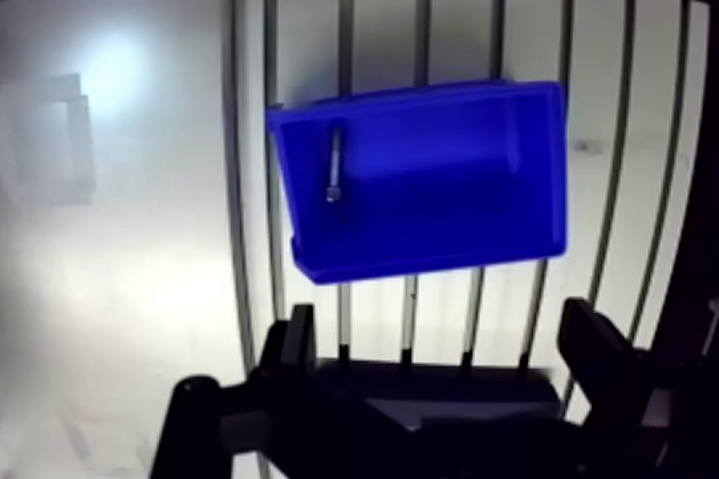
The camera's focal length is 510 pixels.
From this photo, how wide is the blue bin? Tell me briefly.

Probably around 10.7 centimetres.

